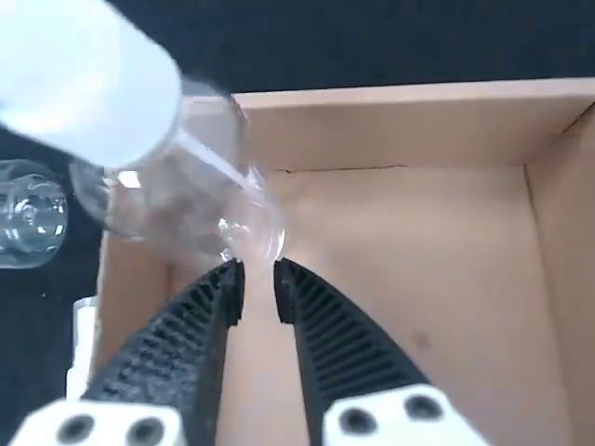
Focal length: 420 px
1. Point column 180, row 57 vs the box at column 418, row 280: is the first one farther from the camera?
Yes.
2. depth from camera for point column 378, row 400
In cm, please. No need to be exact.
About 8 cm.
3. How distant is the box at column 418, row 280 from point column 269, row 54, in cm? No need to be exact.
Roughly 12 cm.
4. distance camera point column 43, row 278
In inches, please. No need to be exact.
7 in.
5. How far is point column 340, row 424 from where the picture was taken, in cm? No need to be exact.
8 cm, roughly.
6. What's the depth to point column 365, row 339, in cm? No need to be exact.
I'd estimate 10 cm.
